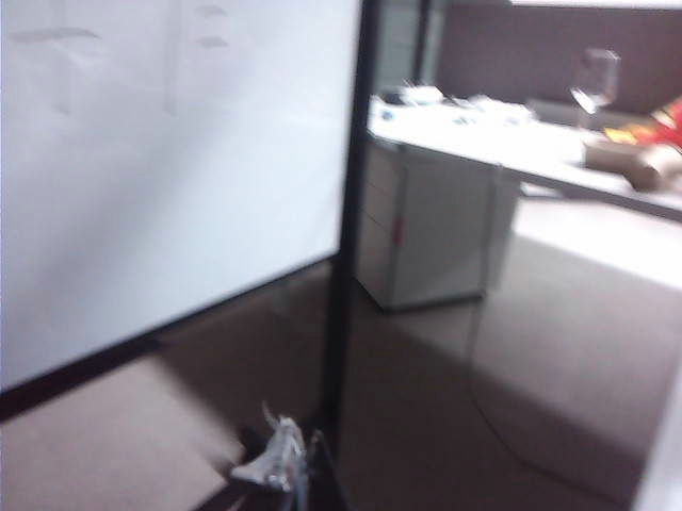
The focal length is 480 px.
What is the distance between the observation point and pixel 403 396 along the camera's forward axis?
1.423 metres

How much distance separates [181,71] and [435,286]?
4.885 ft

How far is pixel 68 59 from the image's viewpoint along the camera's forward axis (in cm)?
38.4

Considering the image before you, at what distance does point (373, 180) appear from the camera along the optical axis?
1824 millimetres

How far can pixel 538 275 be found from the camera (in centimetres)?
218.3

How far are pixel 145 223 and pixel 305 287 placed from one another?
1.497 meters

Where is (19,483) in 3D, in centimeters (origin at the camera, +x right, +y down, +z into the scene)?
(-75.6, 52.0, 110.1)

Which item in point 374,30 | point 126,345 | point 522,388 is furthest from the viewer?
point 522,388

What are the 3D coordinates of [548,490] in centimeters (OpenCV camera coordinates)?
(47.4, 55.9, 116.3)

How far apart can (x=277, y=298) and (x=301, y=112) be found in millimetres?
1358

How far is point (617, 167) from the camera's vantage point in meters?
0.938

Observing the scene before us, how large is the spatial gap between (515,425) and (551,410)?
0.458 feet

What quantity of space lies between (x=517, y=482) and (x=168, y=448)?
0.864 m

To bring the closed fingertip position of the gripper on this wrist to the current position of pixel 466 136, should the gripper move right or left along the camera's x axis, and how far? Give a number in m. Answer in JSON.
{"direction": "right", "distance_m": 0.310}

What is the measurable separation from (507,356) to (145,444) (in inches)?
44.31

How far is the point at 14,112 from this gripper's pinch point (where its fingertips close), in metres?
0.394

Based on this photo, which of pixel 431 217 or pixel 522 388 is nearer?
pixel 522 388

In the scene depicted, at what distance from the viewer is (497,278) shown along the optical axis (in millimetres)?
1922

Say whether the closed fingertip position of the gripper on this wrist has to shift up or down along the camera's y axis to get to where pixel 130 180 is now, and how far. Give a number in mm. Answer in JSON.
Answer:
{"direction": "up", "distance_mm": 110}

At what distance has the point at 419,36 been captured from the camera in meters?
1.915

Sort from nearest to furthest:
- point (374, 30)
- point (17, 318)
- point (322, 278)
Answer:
point (17, 318) → point (374, 30) → point (322, 278)

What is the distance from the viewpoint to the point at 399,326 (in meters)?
1.748

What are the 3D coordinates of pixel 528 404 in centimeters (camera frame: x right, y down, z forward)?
(52.1, 43.2, 142.4)

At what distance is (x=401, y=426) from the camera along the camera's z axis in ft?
4.323

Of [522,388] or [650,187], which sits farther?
[522,388]

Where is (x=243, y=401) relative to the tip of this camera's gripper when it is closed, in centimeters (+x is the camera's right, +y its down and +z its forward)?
(-29.4, 37.6, 128.6)

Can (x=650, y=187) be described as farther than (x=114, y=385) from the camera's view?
No
